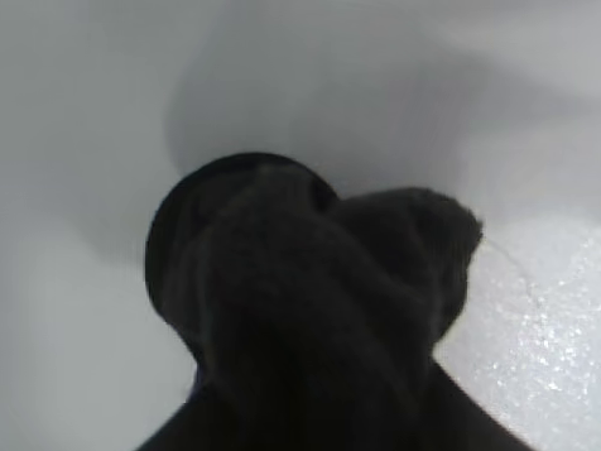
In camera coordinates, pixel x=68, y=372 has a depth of 0.179 metres.
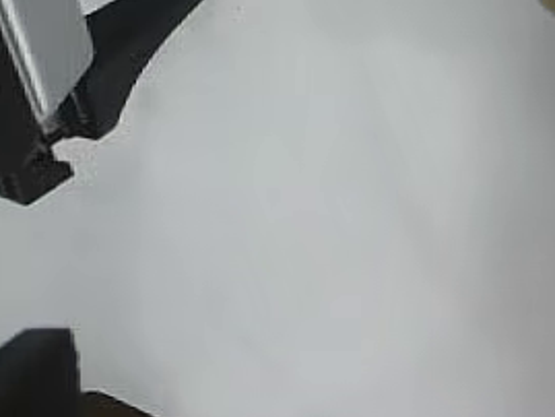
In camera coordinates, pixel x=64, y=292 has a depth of 0.554 metres.
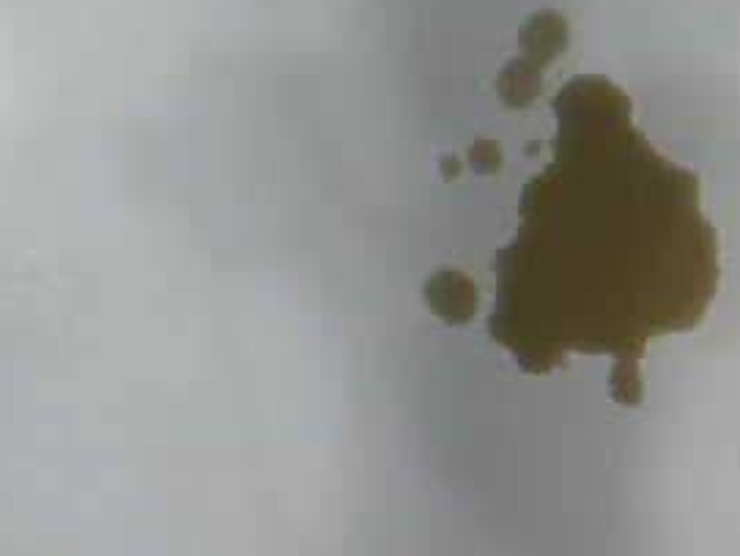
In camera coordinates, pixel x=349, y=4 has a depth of 0.377 metres.
